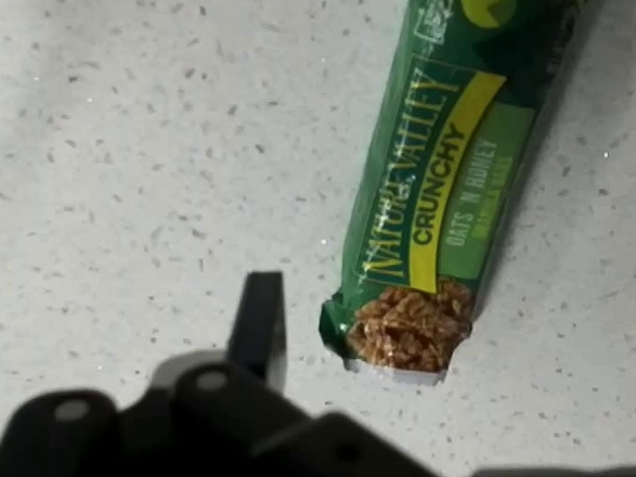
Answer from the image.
Q: For this image, determine the depth of the green bar at [456, 153].
A: The depth of the green bar at [456, 153] is 20.5 centimetres.
Q: What distance separates point [615, 74] from the camera?
A: Point [615, 74] has a depth from the camera of 22.0 centimetres.
Q: Please report the distance between the lens and point [336, 249].
A: From the viewpoint of this photo, point [336, 249] is 24.8 centimetres away.
Q: Quick one: depth of point [255, 249]?
A: The depth of point [255, 249] is 24.8 centimetres.
Q: Point [559, 265] is how far from the camera?
A: Point [559, 265] appears at a camera distance of 25.0 centimetres.
Q: In terms of distance to the camera, which is greater: point [345, 216] or point [429, 173]?
A: Between point [345, 216] and point [429, 173], the one lying at greater depth is point [345, 216].
Q: What's the z-distance of point [388, 241] from the camera?
A: The estimated depth of point [388, 241] from the camera is 22.0 centimetres.
Q: The green bar at [456, 153] and point [559, 265]: distance?
A: The green bar at [456, 153] and point [559, 265] are 6.8 centimetres apart.
